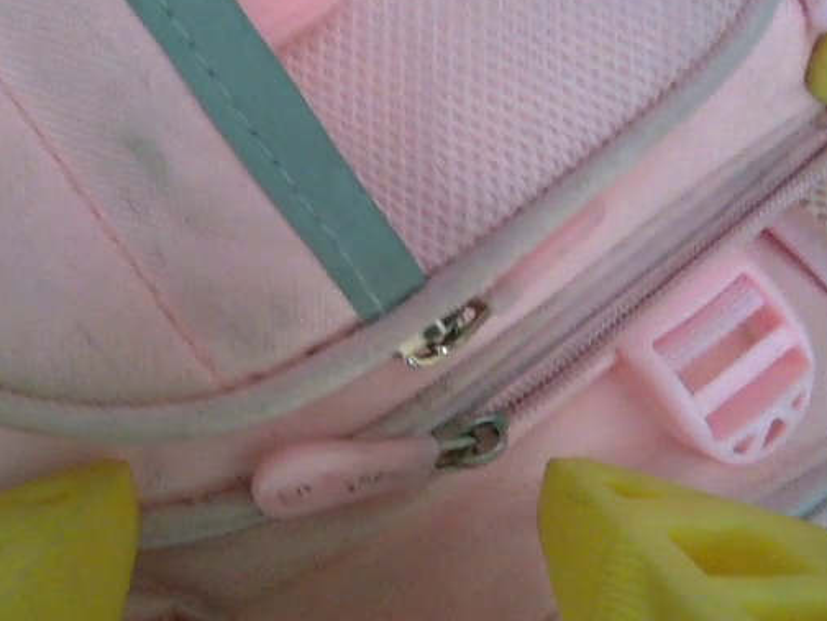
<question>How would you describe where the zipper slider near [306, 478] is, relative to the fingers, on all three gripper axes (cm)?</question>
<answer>0.5 centimeters left, 0.2 centimeters up, 0.0 centimeters forward</answer>
